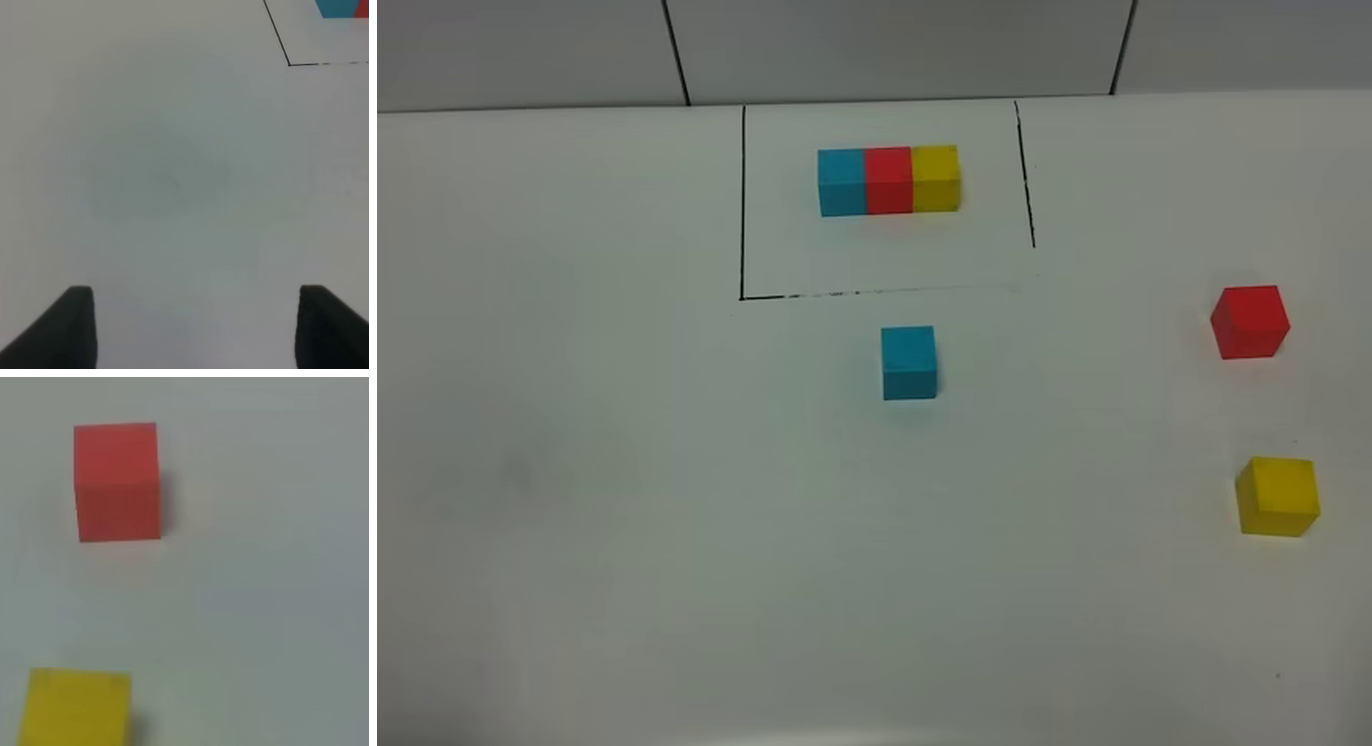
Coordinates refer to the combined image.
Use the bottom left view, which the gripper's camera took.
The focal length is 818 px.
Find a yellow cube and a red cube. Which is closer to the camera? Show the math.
Yellow cube: at (74, 735), depth ≈ 31.8 cm
Red cube: at (119, 483), depth ≈ 38.7 cm
Depths: 31.8 < 38.7
Closer: yellow cube
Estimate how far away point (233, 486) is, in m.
0.440
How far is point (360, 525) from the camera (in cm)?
42.2
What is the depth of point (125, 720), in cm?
32.0
